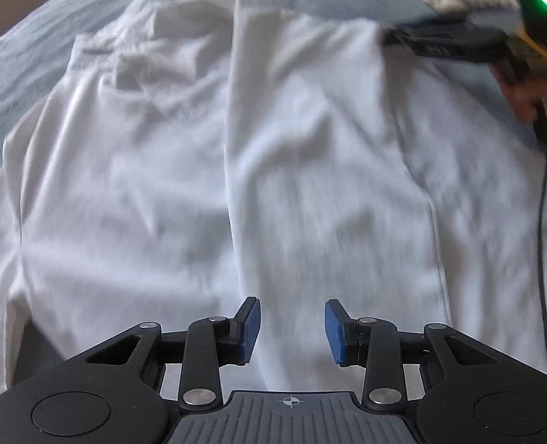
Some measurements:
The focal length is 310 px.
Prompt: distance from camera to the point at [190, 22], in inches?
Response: It's roughly 11 in from the lens.

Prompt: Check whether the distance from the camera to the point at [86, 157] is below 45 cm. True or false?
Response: True.

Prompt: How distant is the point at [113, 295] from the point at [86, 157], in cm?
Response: Best guess: 12 cm.

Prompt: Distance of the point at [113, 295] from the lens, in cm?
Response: It's about 18 cm away.

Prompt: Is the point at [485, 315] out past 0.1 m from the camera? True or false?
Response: True.

